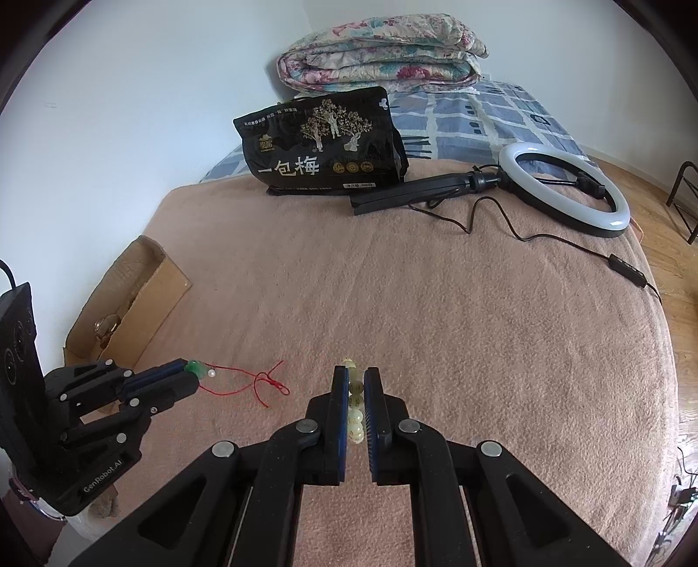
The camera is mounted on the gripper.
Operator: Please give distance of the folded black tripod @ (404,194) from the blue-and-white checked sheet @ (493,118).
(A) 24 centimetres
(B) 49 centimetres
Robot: (B) 49 centimetres
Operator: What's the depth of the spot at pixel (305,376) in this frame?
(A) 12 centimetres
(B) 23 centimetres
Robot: (B) 23 centimetres
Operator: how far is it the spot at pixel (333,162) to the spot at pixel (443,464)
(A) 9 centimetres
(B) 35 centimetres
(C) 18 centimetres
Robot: (B) 35 centimetres
